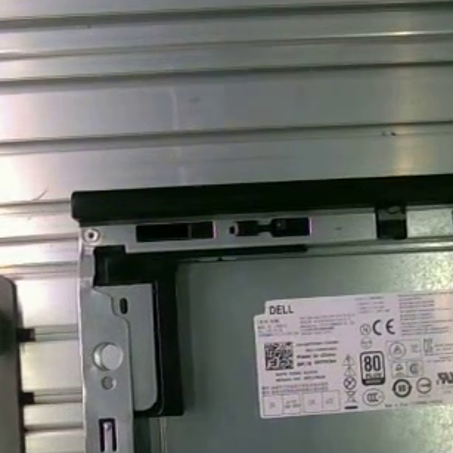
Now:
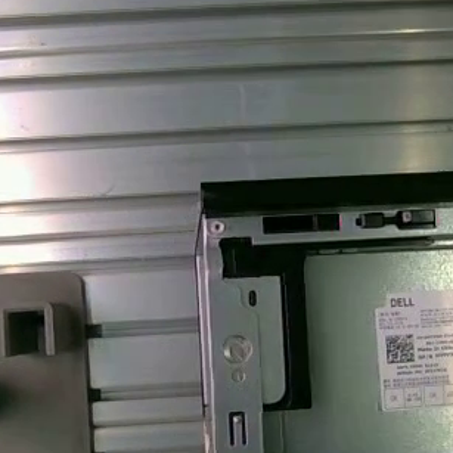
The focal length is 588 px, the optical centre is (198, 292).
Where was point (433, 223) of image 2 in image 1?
[307, 231]
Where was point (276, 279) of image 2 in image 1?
[148, 287]
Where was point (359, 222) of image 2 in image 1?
[232, 230]
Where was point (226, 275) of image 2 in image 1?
[97, 283]
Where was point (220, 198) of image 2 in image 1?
[90, 207]
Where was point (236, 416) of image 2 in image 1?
[107, 423]
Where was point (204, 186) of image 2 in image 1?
[75, 195]
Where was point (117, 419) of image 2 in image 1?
[49, 422]
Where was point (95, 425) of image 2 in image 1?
[26, 428]
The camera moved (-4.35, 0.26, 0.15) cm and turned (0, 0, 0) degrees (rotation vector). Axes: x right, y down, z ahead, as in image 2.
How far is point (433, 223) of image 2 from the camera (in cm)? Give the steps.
In image 1: (307, 231)
Lens distortion: small
Corrected for the turn = (307, 231) rotated by (0, 0, 0) degrees = (307, 231)
Shift in x = 307 - 433 = -126 px
Pixels from centre = 307 - 198 = 109 px
Depth = (focal length * move right - pixels from centre * move ahead) / shift = (588 * (-4.35) - 109 * 0.15) / (-126) = (-2557.8 - 16.35) / (-126) = -2574.15 / (-126) = 20.4 cm
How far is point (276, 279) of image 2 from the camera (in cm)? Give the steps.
In image 1: (148, 287)
Lens distortion: small
Corrected for the turn = (148, 287) rotated by (0, 0, 0) degrees = (148, 287)
Shift in x = 148 - 276 = -128 px
Pixels from centre = 148 - 198 = -50 px
Depth = (focal length * move right - pixels from centre * move ahead) / shift = (588 * (-4.35) - (-50) * 0.15) / (-128) = (-2557.8 - (-7.5)) / (-128) = -2550.3 / (-128) = 19.9 cm
